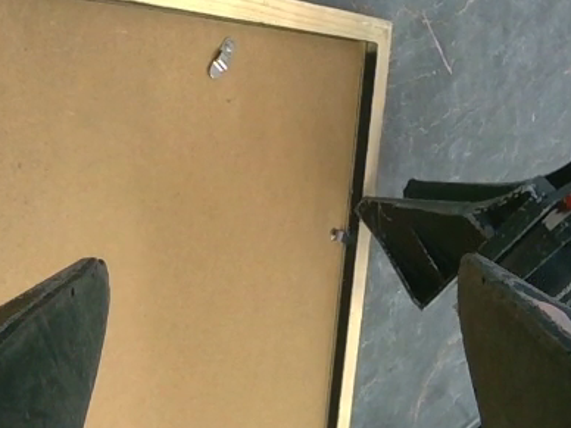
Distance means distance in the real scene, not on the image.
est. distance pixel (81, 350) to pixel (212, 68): 20.7 centimeters
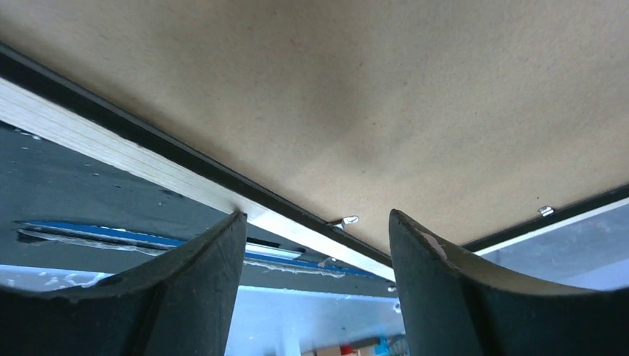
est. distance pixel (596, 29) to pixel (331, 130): 10.9 centimeters
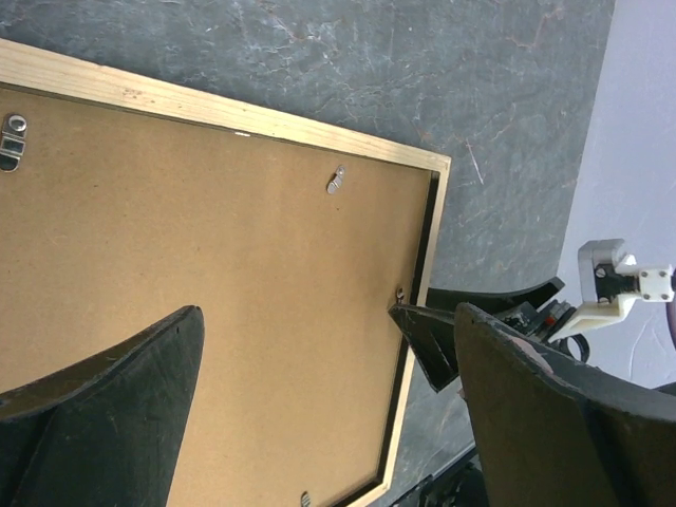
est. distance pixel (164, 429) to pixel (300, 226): 20.2 centimeters
